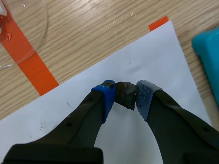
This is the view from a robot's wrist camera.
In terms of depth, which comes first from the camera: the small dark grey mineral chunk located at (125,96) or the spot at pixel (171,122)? spot at pixel (171,122)
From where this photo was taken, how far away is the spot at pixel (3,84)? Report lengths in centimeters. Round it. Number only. 12
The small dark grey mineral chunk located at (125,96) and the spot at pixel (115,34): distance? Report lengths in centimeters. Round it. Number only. 6
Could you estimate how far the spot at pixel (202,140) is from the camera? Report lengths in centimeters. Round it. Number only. 7
